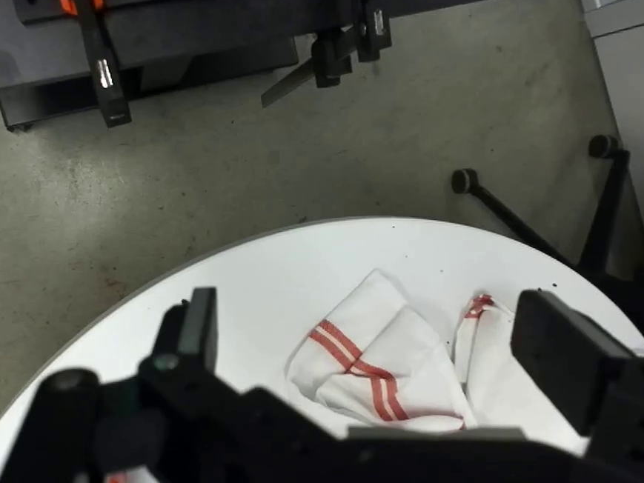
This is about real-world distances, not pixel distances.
- What distance is there between pixel <419, 190> and pixel <514, 227>?
- 9.3 inches.
- In this image, which is closer: pixel <419, 190> or the red-striped white towel at <416, 358>?
- The red-striped white towel at <416, 358>.
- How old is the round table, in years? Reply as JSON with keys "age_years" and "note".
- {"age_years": null, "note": "can't tell the table's age from a photo"}
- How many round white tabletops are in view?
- There is one round white tabletop in view.
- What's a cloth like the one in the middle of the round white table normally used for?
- It's normally used for drying dishes or wiping surfaces.
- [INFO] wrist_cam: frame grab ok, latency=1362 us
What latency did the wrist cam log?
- 1362 us
